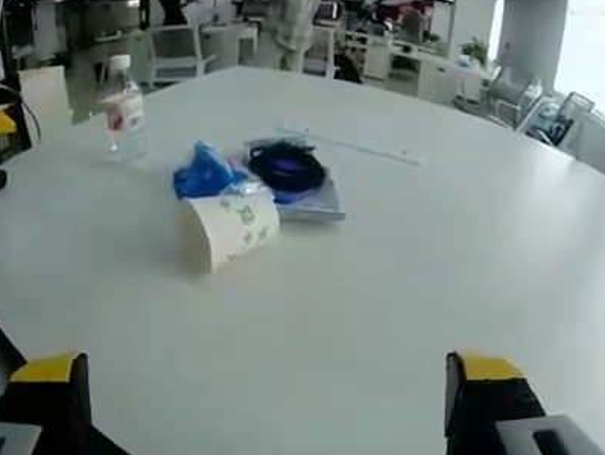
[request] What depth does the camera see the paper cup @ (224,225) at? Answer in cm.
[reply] 29 centimetres
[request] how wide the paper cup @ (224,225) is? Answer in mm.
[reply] 63 millimetres
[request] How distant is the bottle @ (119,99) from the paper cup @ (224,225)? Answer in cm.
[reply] 28 centimetres
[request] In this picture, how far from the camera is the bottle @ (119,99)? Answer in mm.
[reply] 416 millimetres
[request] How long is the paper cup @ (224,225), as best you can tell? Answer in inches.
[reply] 4 inches
